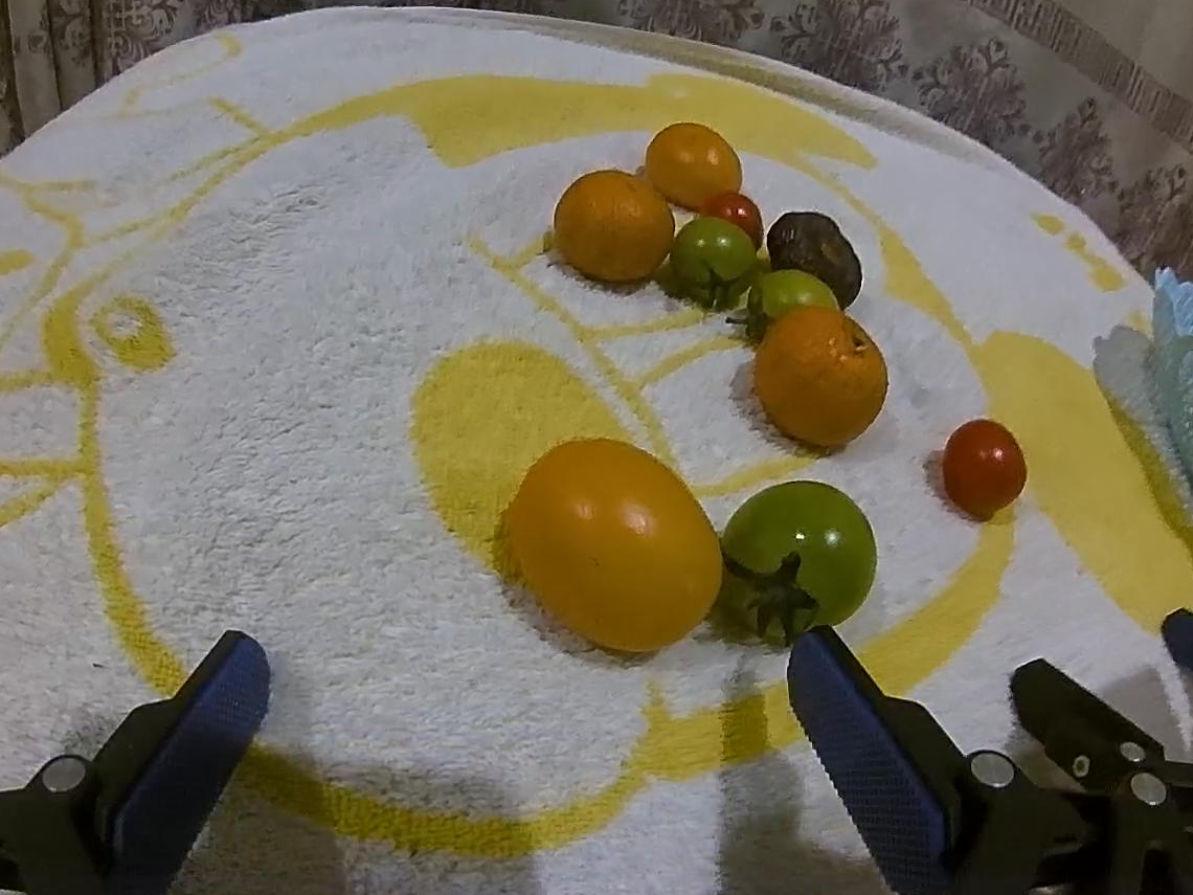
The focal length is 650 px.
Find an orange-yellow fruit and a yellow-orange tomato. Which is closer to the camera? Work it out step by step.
Orange-yellow fruit: pixel (614, 226), depth ≈ 18.6 cm
Yellow-orange tomato: pixel (614, 547), depth ≈ 10.7 cm
Compare the depths: 10.7 < 18.6
Answer: yellow-orange tomato
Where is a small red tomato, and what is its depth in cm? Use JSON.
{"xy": [981, 457], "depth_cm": 15.2}
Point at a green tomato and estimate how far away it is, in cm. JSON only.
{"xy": [800, 553], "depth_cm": 11.2}
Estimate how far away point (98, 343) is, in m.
0.151
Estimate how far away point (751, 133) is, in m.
0.313
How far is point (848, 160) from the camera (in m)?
0.323
